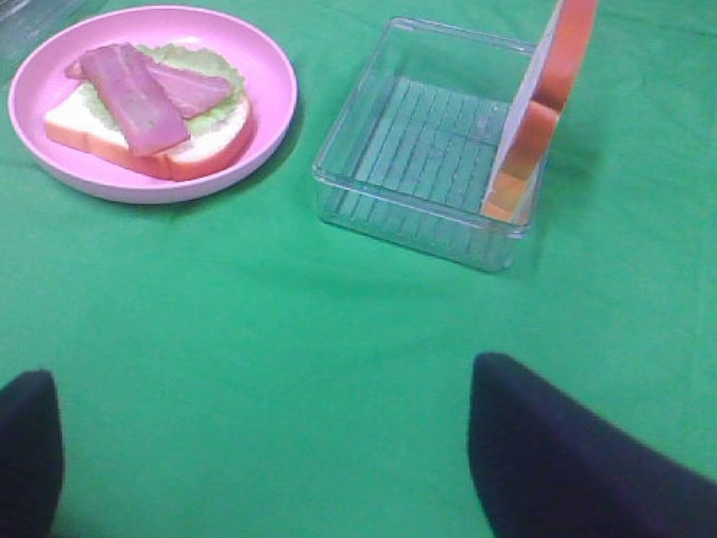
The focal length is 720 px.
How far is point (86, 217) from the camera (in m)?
0.477
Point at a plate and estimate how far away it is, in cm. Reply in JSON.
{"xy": [41, 87], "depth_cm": 53.9}
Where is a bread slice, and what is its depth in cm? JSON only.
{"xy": [78, 123], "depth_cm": 50.3}
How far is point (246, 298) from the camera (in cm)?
43.5
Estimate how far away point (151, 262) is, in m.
0.452
